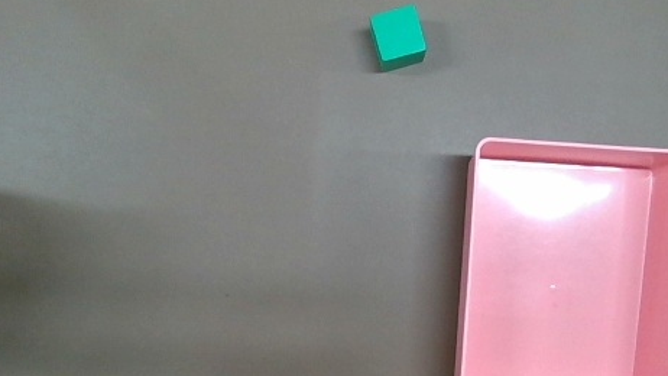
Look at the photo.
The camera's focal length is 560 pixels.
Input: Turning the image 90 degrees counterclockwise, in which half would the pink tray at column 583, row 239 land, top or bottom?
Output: top
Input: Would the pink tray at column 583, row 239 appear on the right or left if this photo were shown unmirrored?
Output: right
